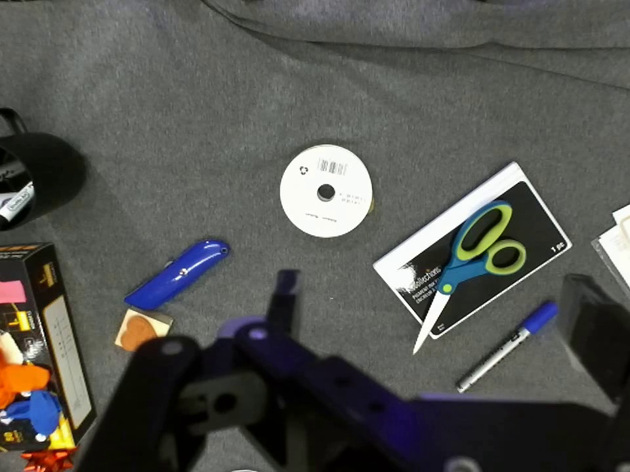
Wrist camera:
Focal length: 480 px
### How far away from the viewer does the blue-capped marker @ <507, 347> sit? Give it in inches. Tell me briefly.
Around 22.9 inches.

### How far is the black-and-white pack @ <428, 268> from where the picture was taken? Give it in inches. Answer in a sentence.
It's about 21.5 inches away.

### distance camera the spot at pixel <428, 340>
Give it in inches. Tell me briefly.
Somewhere near 23.4 inches.

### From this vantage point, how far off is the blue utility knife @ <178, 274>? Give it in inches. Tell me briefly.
About 22.3 inches from the camera.

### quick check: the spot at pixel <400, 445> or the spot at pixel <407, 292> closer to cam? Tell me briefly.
Should be the spot at pixel <400, 445>.

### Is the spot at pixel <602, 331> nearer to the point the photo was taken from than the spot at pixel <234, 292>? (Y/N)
Y

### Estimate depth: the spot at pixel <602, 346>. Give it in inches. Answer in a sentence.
The spot at pixel <602, 346> sits about 5.1 inches away.

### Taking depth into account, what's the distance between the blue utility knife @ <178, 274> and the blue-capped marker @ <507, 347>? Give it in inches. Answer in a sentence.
I'd say 16.0 inches.

